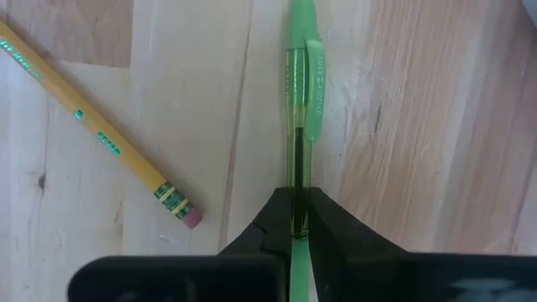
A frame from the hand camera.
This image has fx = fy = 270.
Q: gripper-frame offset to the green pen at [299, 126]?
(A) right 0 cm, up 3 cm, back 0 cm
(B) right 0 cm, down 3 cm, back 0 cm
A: A
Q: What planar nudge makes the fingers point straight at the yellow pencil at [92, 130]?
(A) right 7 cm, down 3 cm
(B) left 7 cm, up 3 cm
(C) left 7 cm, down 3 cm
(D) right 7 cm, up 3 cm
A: B
